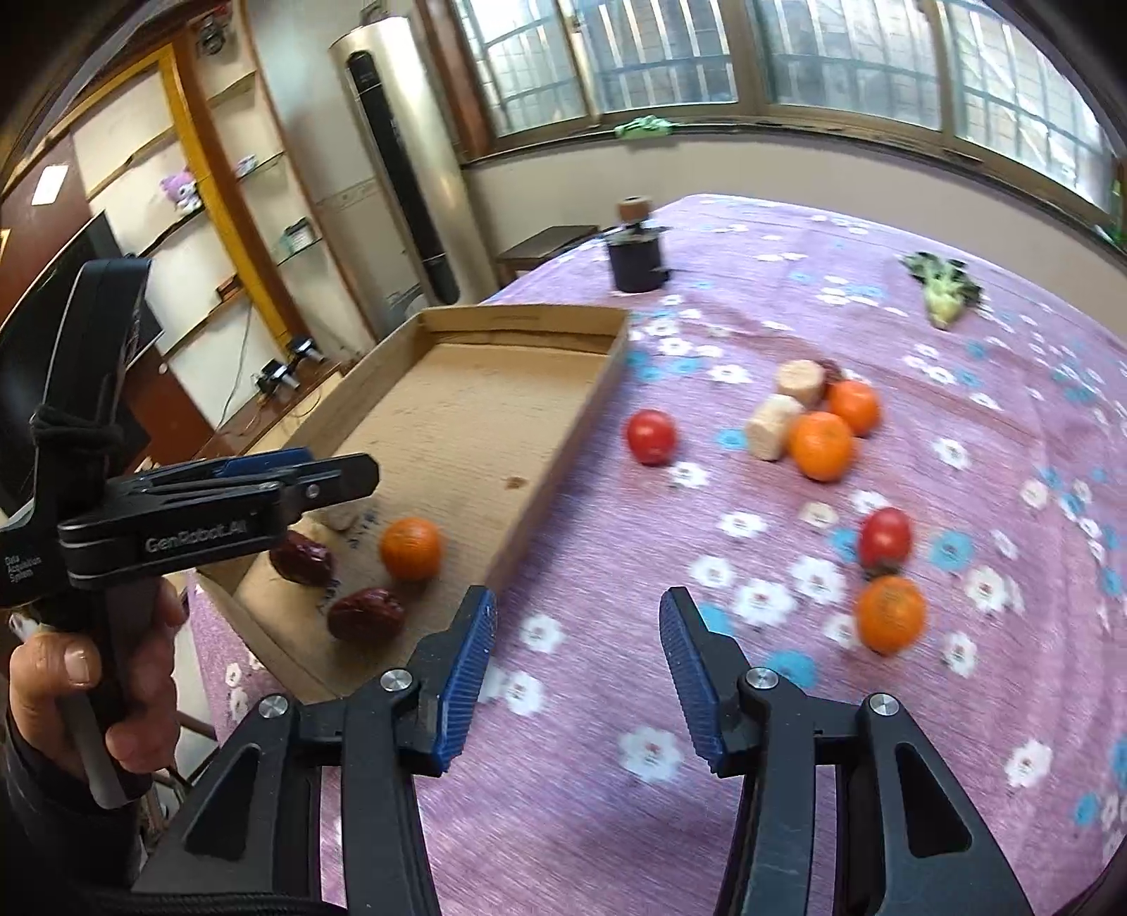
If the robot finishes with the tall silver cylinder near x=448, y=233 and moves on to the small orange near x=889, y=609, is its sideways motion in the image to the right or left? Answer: right
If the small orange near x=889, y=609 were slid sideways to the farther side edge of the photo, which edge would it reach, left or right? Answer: left
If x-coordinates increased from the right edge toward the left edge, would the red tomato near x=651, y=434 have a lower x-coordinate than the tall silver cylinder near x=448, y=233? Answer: yes
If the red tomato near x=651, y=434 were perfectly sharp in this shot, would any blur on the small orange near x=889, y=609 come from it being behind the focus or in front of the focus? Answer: in front of the focus
